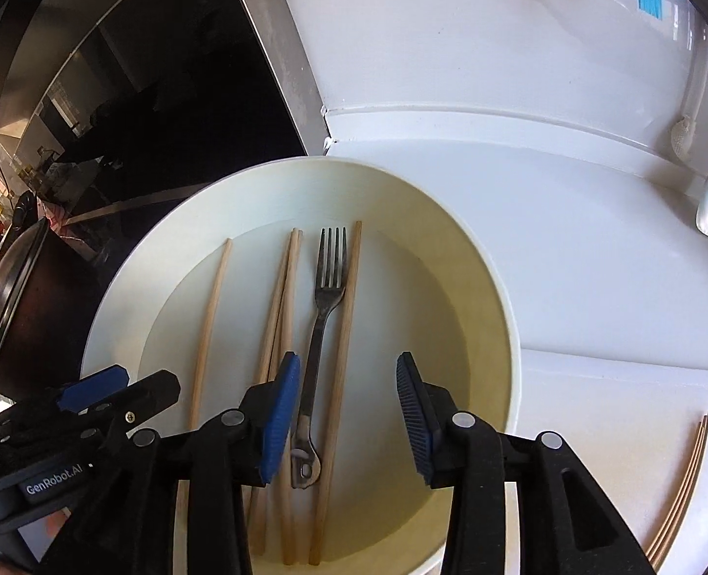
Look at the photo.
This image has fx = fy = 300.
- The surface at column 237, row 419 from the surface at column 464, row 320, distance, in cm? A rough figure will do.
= 13
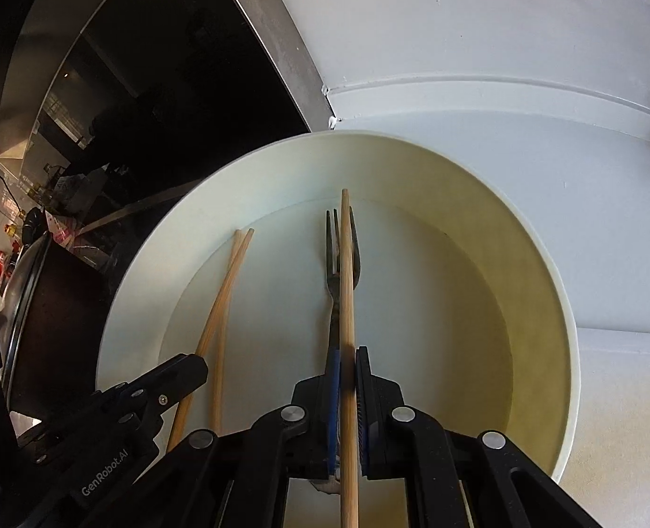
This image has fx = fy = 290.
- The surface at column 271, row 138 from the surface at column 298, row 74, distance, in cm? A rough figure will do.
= 7
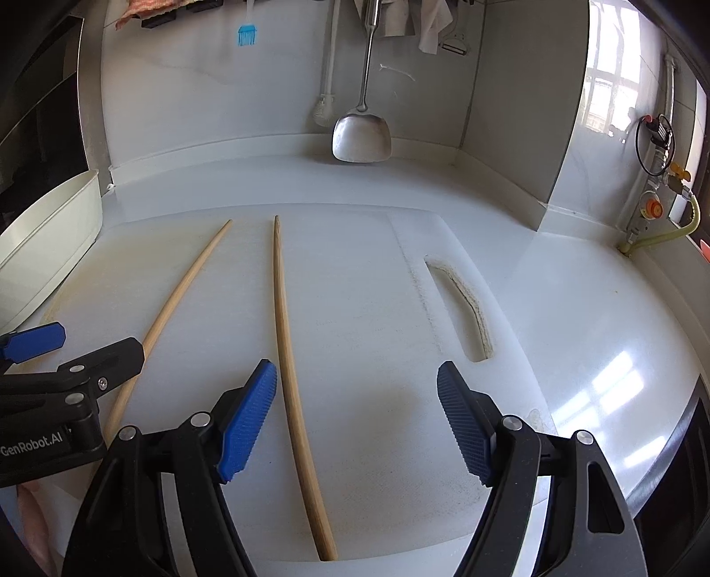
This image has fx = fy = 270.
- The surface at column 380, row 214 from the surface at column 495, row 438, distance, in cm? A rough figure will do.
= 22
